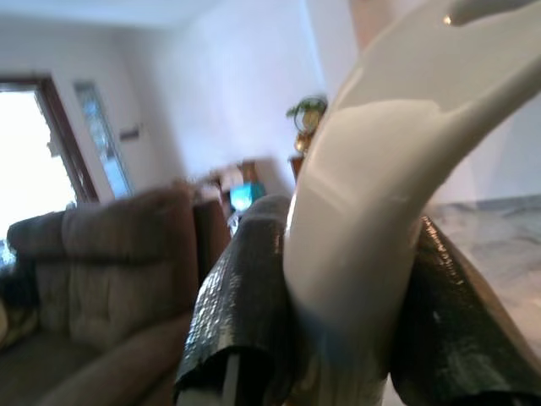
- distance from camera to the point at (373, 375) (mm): 63
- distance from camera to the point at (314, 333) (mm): 58
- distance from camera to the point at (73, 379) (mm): 895
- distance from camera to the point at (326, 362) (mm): 60
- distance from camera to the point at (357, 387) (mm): 64
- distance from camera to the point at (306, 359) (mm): 60
